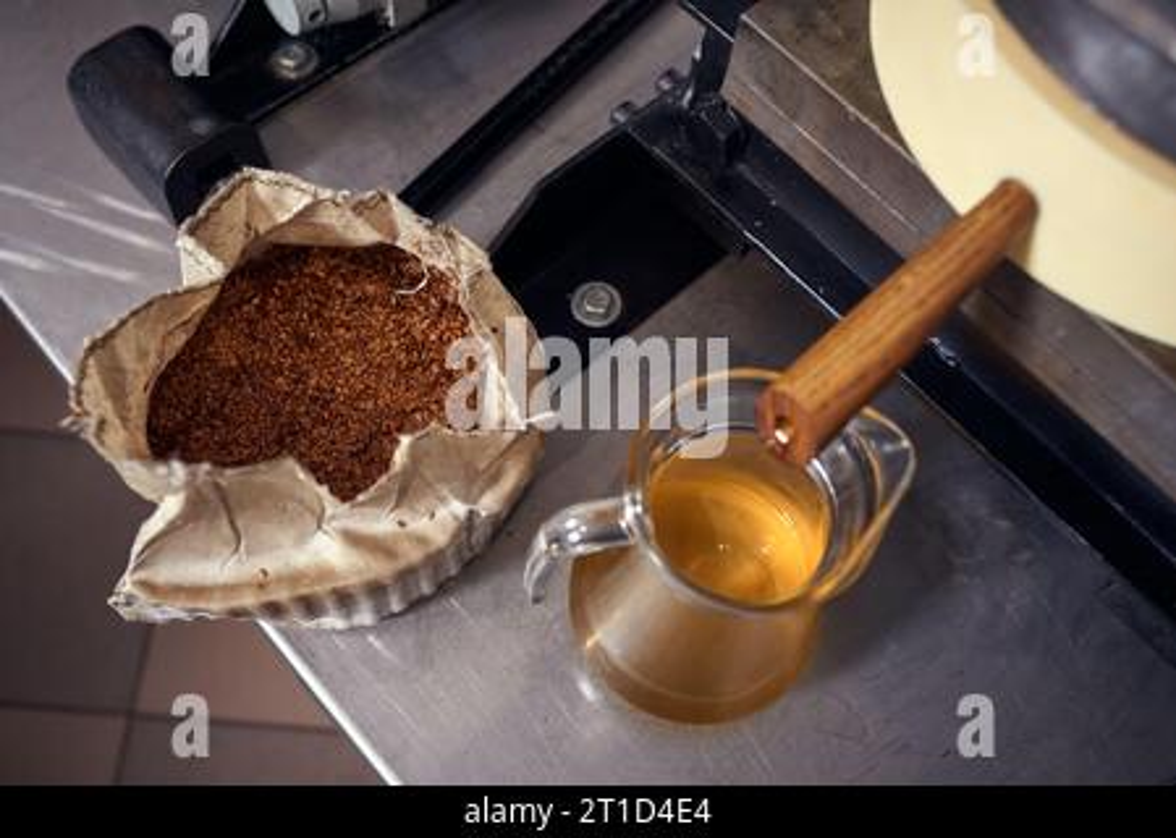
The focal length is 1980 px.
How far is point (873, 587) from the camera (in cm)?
77.1
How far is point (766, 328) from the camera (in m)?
0.813
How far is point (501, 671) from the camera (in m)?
0.753
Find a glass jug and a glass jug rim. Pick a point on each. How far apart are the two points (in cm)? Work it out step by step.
Glass jug: at (682, 603), depth ~ 69.9 cm
Glass jug rim: at (813, 470), depth ~ 71.5 cm
Gap in the image plane ~ 6.7 cm
Depth gap = 71.5 - 69.9 = 1.6 cm
Distance = sqrt(gap in the image plane**2 + depth gap**2) = sqrt(6.7**2 + 1.6**2) = 6.9 cm
